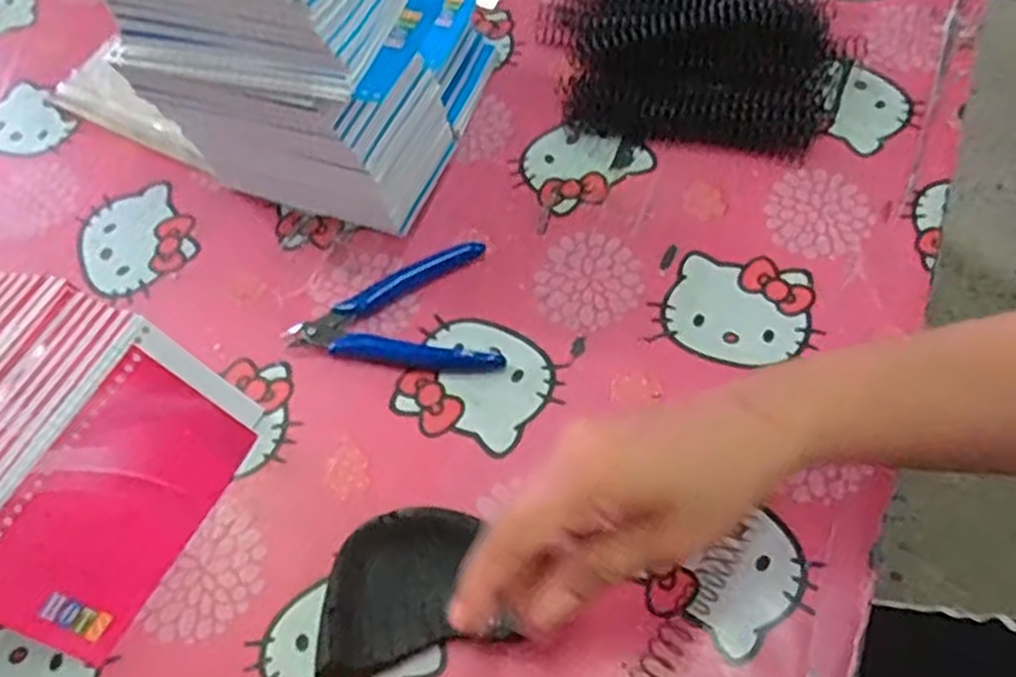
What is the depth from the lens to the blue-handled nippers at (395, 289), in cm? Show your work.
Edge pixels: (289, 329), (506, 366)
True size across the line of sight: about 12.6 cm
Size in pixels = sqrt((506 - 289)^2 + (366 - 329)^2) = 220 px
Focal length: about 800 px
Distance from the camera = focal length * true size / size in pixels = 800 * 12.6 / 220 = 45.8 cm
